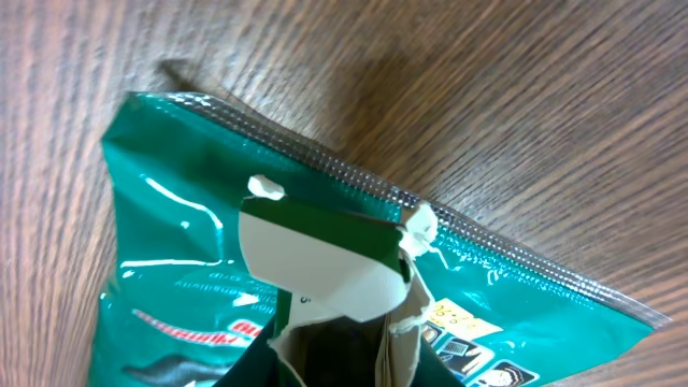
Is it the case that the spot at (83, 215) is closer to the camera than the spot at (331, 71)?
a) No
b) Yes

a)

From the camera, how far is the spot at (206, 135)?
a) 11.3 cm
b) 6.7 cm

b)

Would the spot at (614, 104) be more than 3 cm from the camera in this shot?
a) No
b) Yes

b)

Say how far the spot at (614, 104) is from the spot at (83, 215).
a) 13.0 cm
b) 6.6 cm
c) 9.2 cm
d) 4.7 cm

a)

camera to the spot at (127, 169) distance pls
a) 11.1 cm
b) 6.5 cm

b)

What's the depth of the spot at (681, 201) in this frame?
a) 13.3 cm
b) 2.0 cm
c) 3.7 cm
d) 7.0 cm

d)

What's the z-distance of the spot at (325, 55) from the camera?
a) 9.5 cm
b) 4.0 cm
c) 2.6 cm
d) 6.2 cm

d)

